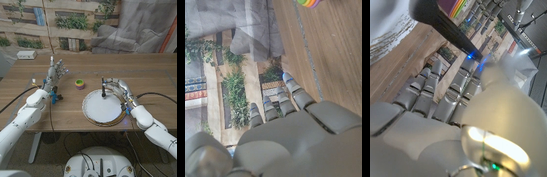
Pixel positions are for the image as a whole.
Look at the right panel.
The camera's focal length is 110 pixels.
distance camera the point at x=512, y=39
Report lengths in centimeters. 104.3 cm.
Are the camera and the point at x=405, y=30 separated by more than 7 cm? Write 1 for yes and 0 for no. 1
How much distance separates the camera from the point at x=407, y=46? Report lengths in centimeters. 25.1 cm.
Could you tell me how far apart the point at x=510, y=60 and the point at x=373, y=13 really are? Report lengths in centimeters. 102.9 cm.
